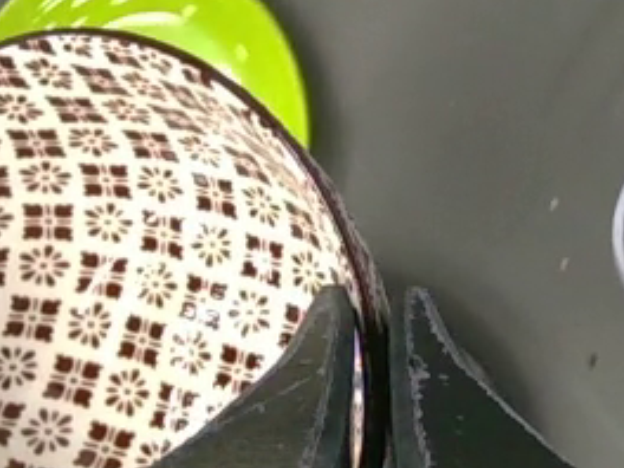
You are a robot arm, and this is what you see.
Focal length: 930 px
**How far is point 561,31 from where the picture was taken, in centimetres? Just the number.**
31.3

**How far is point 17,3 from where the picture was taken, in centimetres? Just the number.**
37.1

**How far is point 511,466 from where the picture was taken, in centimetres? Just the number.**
7.9

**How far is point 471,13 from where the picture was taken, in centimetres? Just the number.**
32.4

